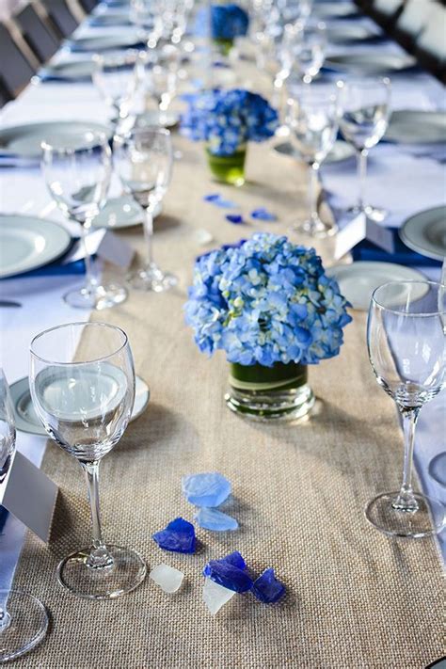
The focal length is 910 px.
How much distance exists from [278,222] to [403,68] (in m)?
1.36

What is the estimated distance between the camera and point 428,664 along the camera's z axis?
704 mm

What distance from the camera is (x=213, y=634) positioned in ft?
2.51

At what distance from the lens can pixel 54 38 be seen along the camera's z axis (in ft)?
12.8

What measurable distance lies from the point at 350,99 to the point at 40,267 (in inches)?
25.8

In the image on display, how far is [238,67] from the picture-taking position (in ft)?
10.1

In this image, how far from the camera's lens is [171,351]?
125 centimetres

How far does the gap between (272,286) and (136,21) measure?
100 inches

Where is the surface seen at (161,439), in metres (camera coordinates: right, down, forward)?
(-0.07, 0.12, 1.04)

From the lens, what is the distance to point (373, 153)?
6.77ft

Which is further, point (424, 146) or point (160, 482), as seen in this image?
point (424, 146)

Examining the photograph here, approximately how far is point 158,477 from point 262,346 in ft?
0.60

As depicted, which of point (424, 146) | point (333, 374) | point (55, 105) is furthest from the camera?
point (55, 105)

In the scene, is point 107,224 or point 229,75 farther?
point 229,75

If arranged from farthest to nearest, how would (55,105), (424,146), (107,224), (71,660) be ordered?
1. (55,105)
2. (424,146)
3. (107,224)
4. (71,660)

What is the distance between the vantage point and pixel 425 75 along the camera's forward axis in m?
2.81

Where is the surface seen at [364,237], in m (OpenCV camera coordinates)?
(0.23, -0.16, 1.49)

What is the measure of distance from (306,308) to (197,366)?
10.2 inches

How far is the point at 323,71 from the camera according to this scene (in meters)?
2.90

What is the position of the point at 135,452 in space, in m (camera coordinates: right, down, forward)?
(-0.10, 0.13, 1.02)

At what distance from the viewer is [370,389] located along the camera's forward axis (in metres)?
1.14

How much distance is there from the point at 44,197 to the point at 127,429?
889mm

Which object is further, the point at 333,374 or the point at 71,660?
the point at 333,374
